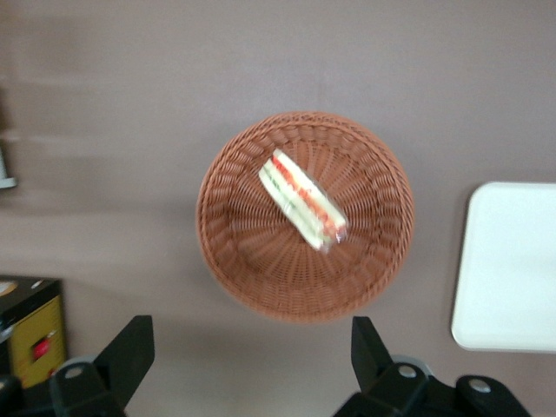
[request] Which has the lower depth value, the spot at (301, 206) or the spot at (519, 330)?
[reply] spot at (301, 206)
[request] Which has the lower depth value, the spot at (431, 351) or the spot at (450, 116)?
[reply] spot at (450, 116)
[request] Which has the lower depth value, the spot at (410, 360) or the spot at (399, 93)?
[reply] spot at (399, 93)
